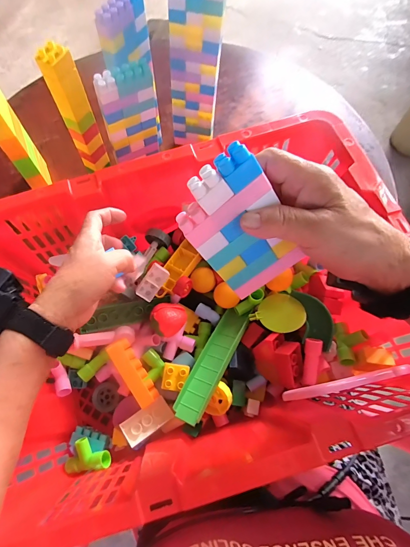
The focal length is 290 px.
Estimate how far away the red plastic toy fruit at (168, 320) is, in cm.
39.0
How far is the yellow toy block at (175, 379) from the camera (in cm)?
36.9
